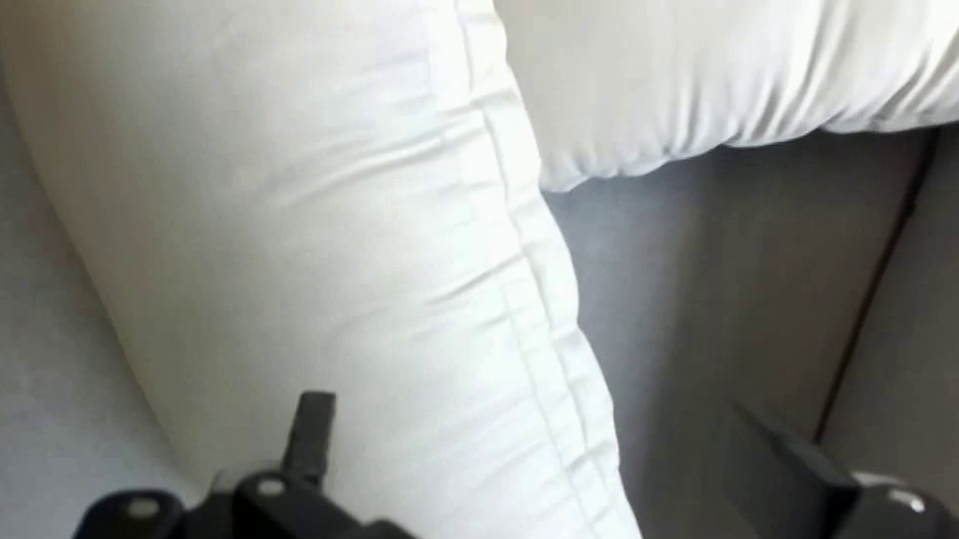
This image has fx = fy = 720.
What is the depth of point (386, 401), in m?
0.25
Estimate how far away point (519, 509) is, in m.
0.25
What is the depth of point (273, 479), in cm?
11.7
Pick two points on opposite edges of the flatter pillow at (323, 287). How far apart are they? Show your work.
Physical size: about 18.1 cm
Edge pixels: (123, 345), (553, 221)
Apparent size = sqrt((553 - 123)^2 + (345 - 221)^2) = 448 px
